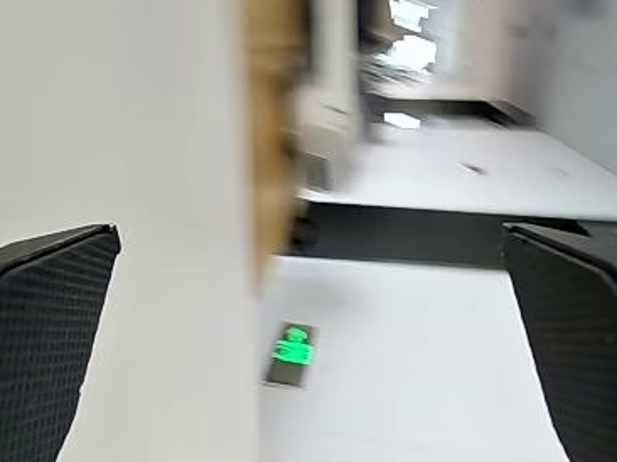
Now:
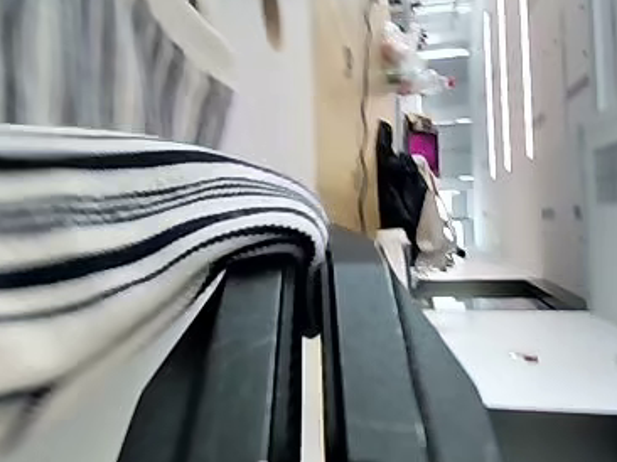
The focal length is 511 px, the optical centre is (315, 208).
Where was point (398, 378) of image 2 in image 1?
moved
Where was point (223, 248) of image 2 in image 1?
moved
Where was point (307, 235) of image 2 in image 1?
moved
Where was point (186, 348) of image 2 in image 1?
on the gripper
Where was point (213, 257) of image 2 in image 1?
moved
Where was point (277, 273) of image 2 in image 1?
on the gripper
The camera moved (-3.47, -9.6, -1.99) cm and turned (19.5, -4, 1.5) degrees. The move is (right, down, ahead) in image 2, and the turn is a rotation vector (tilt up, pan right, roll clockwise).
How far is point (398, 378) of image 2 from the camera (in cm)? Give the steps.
In image 1: it moved, so can't triangulate
Depth by eye ≈ 6.1 cm
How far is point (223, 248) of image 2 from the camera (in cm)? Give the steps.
In image 1: it moved, so can't triangulate
Depth by eye ≈ 8.2 cm
